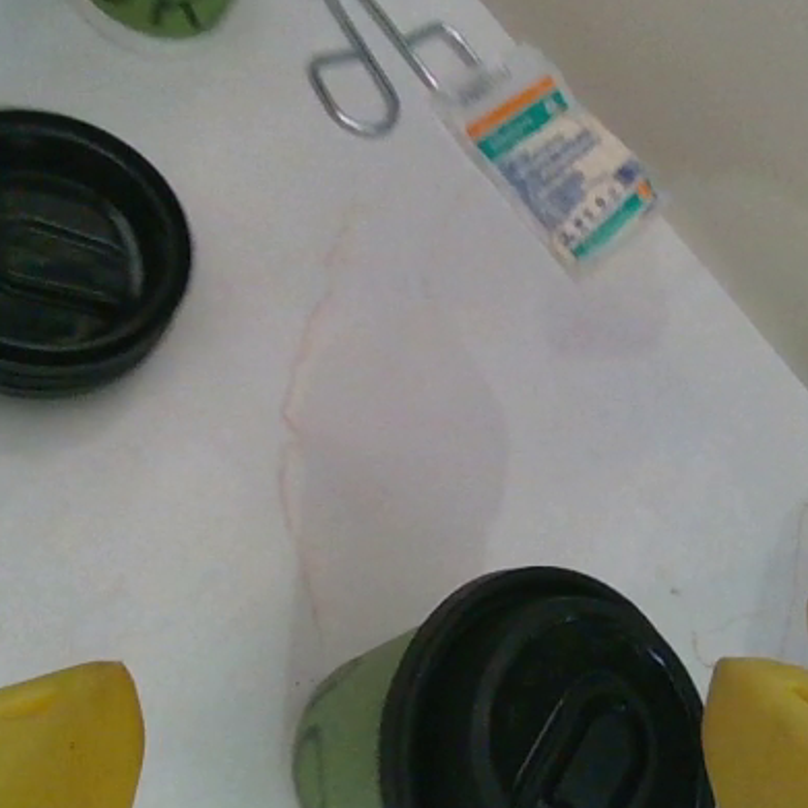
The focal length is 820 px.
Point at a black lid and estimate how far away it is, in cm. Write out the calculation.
Pixel: (32, 236)
Endpoints: (35, 112), (35, 395)
Span in pixels = 395 - 112 = 283 px
Actual span: about 9.2 cm
Depth = focal length * actual span / span in pixels = 820 * 9.2 / 283 = 26.7 cm
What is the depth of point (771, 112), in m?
0.468
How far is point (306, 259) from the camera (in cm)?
34.1
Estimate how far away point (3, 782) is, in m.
0.066
